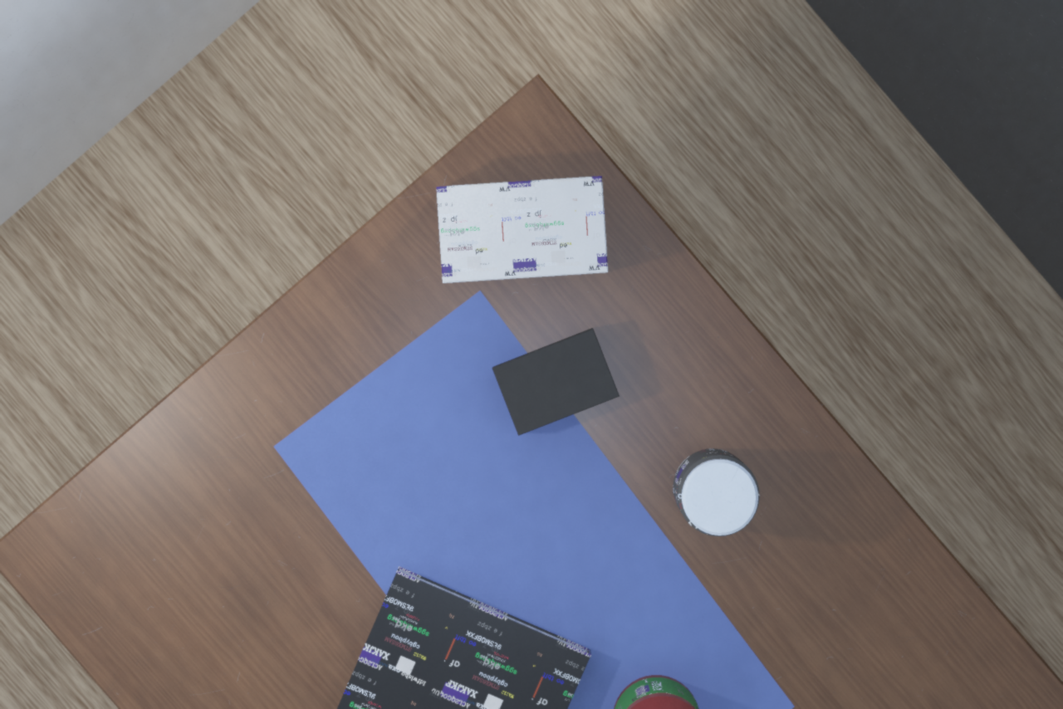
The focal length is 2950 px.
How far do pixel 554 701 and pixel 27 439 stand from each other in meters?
1.027

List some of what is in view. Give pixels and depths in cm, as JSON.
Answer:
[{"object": "jar", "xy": [716, 492], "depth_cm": 217.0}]

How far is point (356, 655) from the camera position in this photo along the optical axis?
7.499ft

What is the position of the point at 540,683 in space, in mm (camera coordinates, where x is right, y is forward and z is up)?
(7, 2253, -252)

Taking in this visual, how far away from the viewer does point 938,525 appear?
3.102m

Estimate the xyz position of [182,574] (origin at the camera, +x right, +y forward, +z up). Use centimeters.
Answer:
(-27.1, 228.5, -17.0)

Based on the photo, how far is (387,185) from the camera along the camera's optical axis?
3.095 m

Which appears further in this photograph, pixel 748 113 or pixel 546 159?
pixel 748 113

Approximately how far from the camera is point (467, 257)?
2204 mm

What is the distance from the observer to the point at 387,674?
2.253 m

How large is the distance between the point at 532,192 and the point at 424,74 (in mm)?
913

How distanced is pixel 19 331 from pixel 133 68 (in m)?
0.378

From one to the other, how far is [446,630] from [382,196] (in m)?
0.928

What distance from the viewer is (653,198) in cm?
309.4

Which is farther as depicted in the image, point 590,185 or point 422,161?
point 422,161

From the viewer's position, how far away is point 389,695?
2253 millimetres

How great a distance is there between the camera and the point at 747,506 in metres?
2.170
